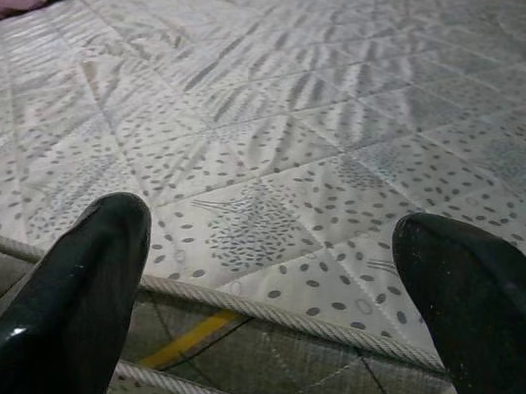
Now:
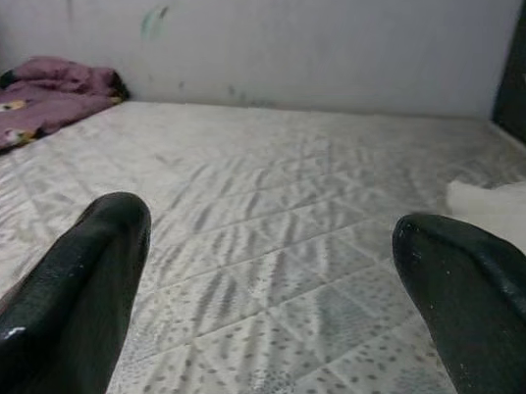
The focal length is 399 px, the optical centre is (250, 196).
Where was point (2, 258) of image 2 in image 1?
[99, 61]
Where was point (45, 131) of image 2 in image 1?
out of view
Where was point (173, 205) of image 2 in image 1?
[250, 30]
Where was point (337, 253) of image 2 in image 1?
[420, 68]
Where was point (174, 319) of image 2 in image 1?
[269, 101]
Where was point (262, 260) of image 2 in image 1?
[346, 69]
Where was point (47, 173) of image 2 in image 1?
[120, 9]
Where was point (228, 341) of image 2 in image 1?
[322, 116]
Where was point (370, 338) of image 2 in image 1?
[459, 122]
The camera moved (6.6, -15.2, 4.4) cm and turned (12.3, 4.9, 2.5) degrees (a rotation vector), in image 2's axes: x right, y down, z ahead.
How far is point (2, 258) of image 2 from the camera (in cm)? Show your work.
Match in image 1: (99, 61)
Lens distortion: small
With the camera's turn undone = (99, 61) rotated by (-12.3, -4.9, -2.5) degrees = (63, 155)
Shift in y = 155 − 258 = -103 px
Pixels from centre = 155 − 196 = -41 px
Depth = (focal length × move down − pixels from centre × move ahead) / shift = (399 × (-15.2) − (-41) × 4.4) / (-103) = (-6064.8 − (-180.4)) / (-103) = -5884.4 / (-103) = 57.1 cm
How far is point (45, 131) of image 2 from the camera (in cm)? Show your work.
Match in image 1: out of view, so can't triangulate
Estimated depth ≈ 109.8 cm
